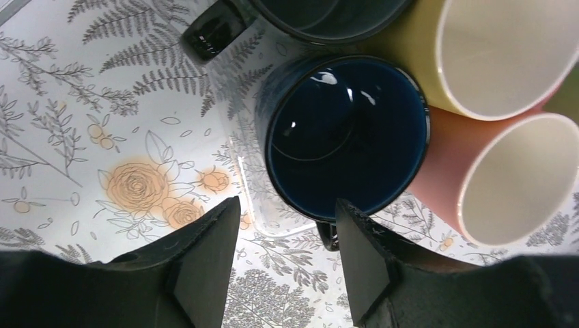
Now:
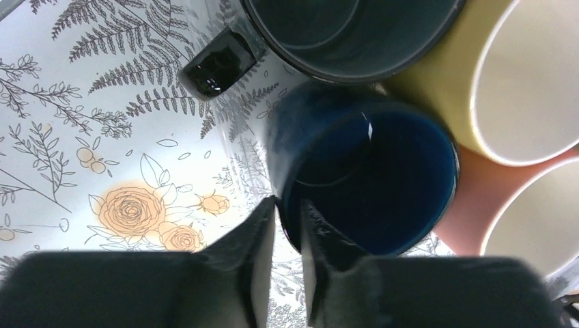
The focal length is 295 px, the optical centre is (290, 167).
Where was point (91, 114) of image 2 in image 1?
[102, 92]
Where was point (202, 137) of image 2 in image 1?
[202, 115]
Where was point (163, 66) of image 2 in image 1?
[167, 48]
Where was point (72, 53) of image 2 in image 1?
[85, 36]
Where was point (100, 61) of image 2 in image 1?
[110, 43]
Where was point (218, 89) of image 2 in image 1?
[213, 52]
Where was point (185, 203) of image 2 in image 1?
[187, 179]
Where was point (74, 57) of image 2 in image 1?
[87, 39]
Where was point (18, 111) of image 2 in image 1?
[37, 89]
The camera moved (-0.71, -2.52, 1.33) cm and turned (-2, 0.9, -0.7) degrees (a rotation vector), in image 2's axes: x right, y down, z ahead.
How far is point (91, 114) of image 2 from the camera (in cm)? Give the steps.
In image 1: (102, 92)
Lens distortion: small
Without the rotation = (102, 92) rotated by (2, -0.9, 0.7) degrees = (95, 78)
Shift in y = 78 - 114 = -36 px
Pixels from centre = 78 - 167 = -89 px
Depth = (focal length × move down - pixels from centre × move ahead) / shift = (295 × (-2.52) - (-89) × 1.33) / (-36) = (-743.4 - (-118.37)) / (-36) = -625.03 / (-36) = 17.4 cm
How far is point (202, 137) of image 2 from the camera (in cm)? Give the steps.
In image 1: (202, 115)
Lens distortion: small
Without the rotation = (202, 115) rotated by (2, -0.9, 0.7) degrees = (197, 103)
Shift in y = 103 - 137 = -34 px
Pixels from centre = 103 - 167 = -64 px
Depth = (focal length × move down - pixels from centre × move ahead) / shift = (295 × (-2.52) - (-64) × 1.33) / (-34) = (-743.4 - (-85.12)) / (-34) = -658.28 / (-34) = 19.4 cm
